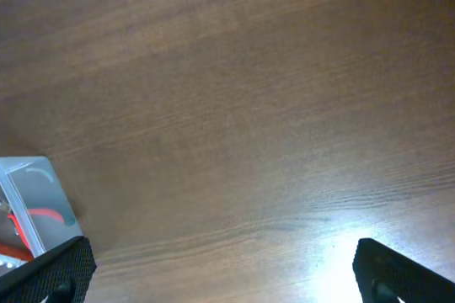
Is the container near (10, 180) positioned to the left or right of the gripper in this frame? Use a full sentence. Aligning the TCP with the container near (10, 180) requires a shift to the left.
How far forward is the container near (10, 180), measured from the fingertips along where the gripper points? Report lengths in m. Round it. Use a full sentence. Along the tool axis, the container near (10, 180) sits beyond the tool tip by 0.16 m.
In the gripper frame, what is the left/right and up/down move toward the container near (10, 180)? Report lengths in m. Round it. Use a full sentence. Aligning the claw with the container near (10, 180) in the gripper's frame takes 0.21 m left and 0.07 m down.
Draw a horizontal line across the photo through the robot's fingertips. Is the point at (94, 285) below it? Yes.
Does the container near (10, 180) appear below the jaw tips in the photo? No.
